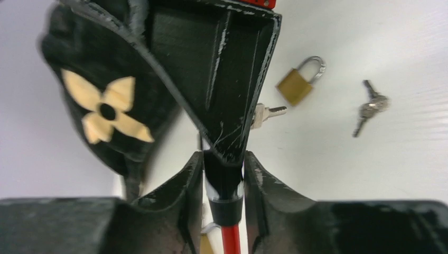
### Longest visible extent of the small brass padlock at <294, 87>? I need it in m. Roughly is fine. Digits only.
0.06

